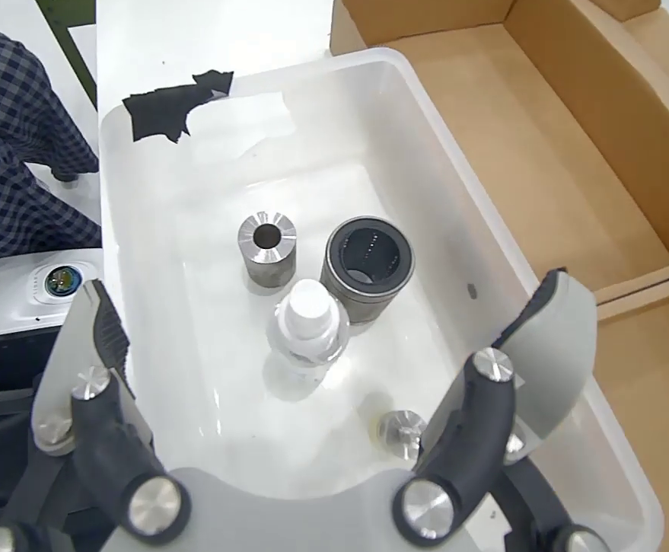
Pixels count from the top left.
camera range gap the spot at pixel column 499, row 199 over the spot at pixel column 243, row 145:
5.6 cm
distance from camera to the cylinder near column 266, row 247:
24.3 cm
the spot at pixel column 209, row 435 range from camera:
23.6 cm
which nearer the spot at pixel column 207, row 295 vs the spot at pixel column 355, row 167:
The spot at pixel column 207, row 295
